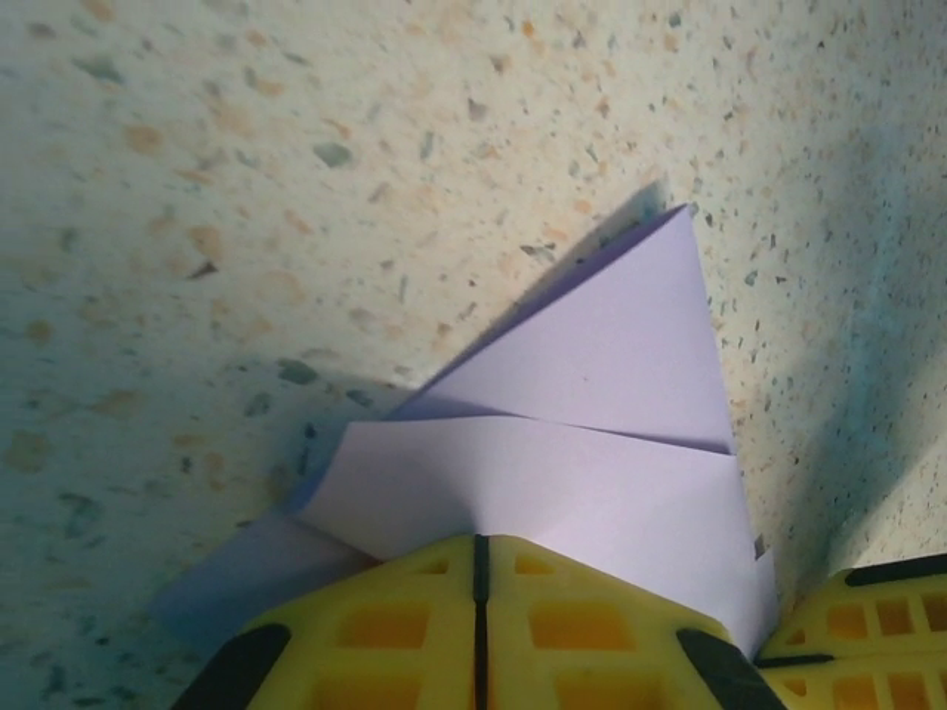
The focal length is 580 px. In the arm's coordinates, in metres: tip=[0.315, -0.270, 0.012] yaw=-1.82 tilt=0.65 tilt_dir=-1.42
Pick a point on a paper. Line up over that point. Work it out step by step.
Paper: at (592, 445)
Going straight down, the gripper lands at: (473, 559)
Gap right in the image ≈ 0.024 m
Gap up in the image ≈ 0.015 m
Image right, in the arm's axes = (cos(yaw), sin(yaw)) = (cos(-1.82), sin(-1.82)) = (-0.247, -0.969)
Image up, in the arm's axes = (-sin(yaw), cos(yaw)) = (0.969, -0.247)
Move = gap right · image right + gap up · image up = 0.024 · (-0.247, -0.969) + 0.015 · (0.969, -0.247) = (0.009, -0.027) m
Goal = tip + move = (0.315, -0.270) + (0.009, -0.027) = (0.324, -0.297) m
Distance to move = √(0.009² + (-0.027)²) = 0.028 m
Already lined up (within 0.02 m)? 0.028 ≥ 0.02, so no
